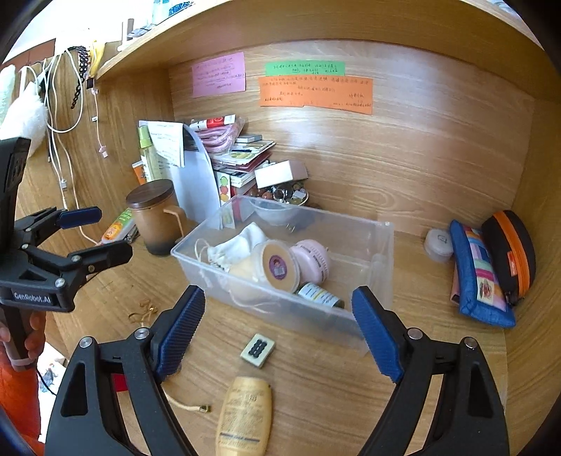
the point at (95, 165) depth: 32 centimeters
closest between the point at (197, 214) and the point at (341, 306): The point at (341, 306)
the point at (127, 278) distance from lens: 31 centimeters
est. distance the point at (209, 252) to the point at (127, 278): 17 centimeters
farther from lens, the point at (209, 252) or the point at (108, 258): The point at (209, 252)
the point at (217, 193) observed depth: 37 centimeters
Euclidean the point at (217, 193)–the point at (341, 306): 28 centimeters
